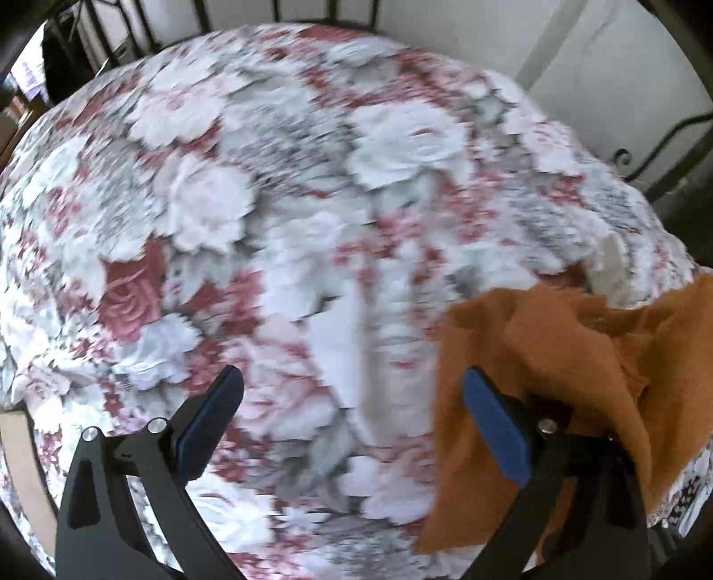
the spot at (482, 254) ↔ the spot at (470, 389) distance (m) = 0.109
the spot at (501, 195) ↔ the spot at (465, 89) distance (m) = 0.111
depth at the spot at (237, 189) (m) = 0.157
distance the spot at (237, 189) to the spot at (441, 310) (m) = 0.151
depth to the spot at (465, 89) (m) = 0.181
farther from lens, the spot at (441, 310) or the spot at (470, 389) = spot at (441, 310)
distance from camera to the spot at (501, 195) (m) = 0.176
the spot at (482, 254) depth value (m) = 0.177
